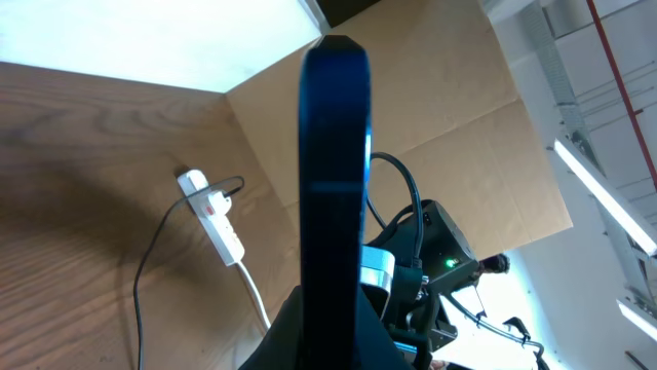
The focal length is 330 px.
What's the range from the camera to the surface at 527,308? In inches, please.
139.9 in.

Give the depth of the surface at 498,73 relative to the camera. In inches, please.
34.7 in.

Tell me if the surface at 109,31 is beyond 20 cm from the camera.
Yes.

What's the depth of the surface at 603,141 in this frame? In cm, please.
268.8 cm.

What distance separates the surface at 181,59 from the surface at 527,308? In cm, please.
407.3 cm.

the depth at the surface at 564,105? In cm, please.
294.3 cm.

